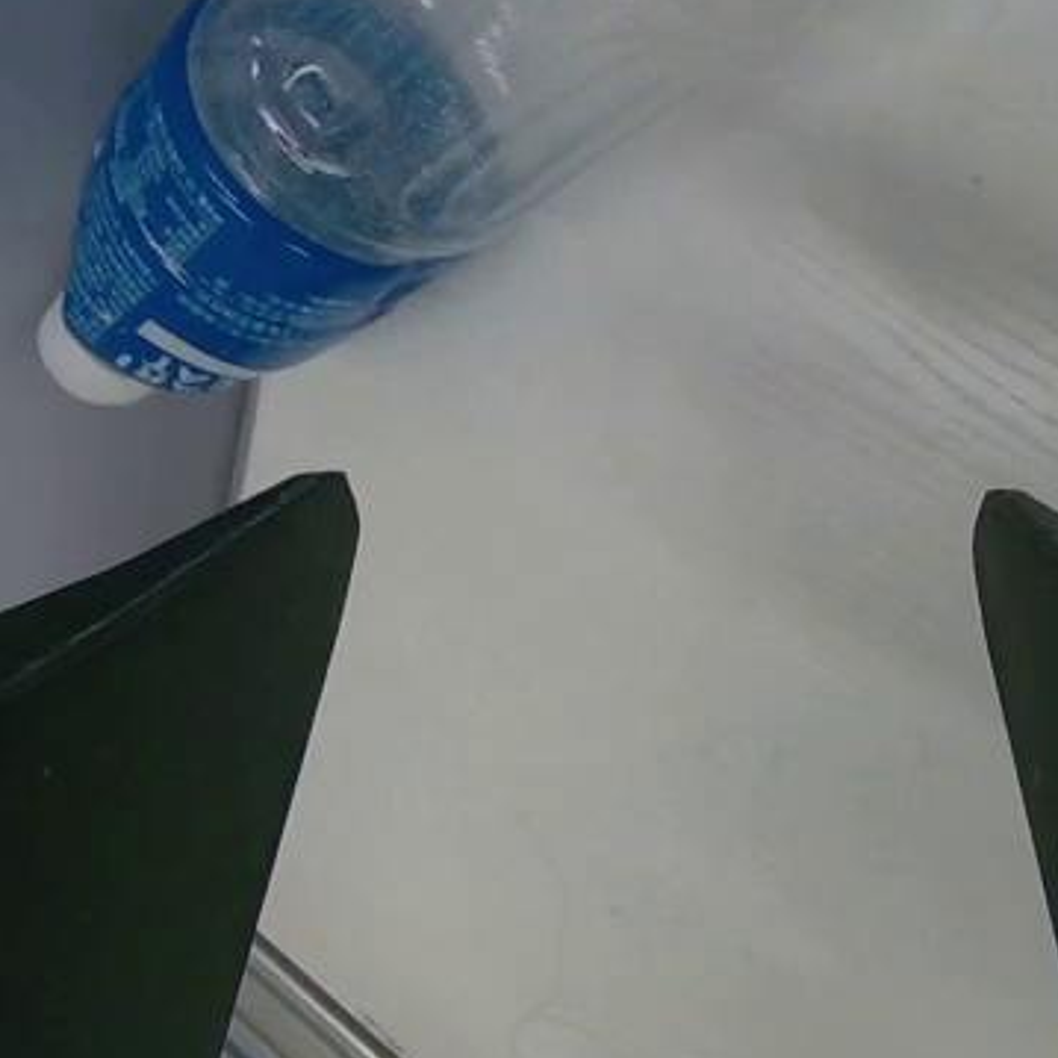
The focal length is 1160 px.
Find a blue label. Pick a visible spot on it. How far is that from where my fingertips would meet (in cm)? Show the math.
Where the fingertips would meet: at (659, 509), depth ≈ 14.9 cm
Blue label: at (195, 290), depth ≈ 20.4 cm
Ahead = object depth − fingertip depth = 20.4 − 14.9 = 5.5 cm
Right of the fingertips ≈ -8.4 cm
Down from the fingertips ≈ -3.2 cm
Total distance = √(ahead² + right² + down²) = √(5.5² + (-8.4)² + (-3.2)²) = 10.5 cm
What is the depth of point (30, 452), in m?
0.300
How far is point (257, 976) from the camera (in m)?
0.395
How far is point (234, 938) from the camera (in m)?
0.115
